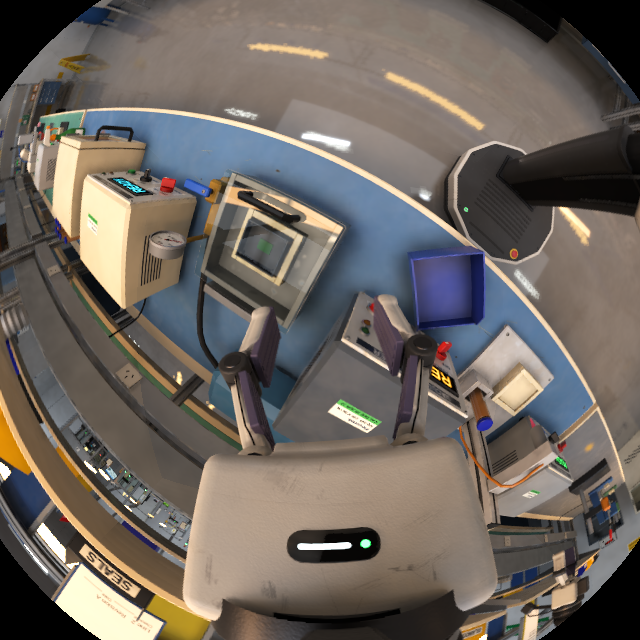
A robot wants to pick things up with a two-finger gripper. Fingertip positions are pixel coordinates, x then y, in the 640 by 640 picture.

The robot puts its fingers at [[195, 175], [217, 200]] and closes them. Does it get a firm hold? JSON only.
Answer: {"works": true}

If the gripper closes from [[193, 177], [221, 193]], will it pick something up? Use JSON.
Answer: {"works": true}

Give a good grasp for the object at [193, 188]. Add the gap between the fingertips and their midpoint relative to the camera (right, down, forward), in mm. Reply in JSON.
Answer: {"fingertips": [[201, 169], [212, 208]], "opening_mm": 89, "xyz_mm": [-217, -251, 361]}

